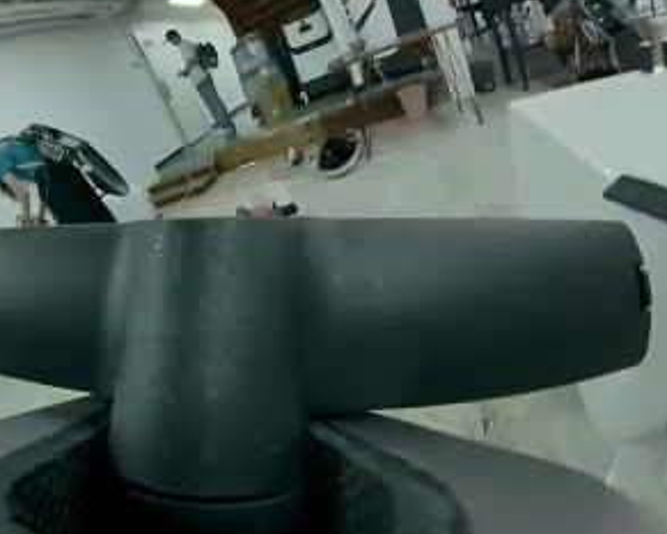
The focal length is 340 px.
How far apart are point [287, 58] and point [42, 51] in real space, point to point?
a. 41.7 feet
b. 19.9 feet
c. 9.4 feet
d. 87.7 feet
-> c.
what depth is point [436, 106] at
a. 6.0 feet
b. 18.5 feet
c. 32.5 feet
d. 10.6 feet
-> d.
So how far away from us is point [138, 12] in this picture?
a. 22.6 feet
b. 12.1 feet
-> b.
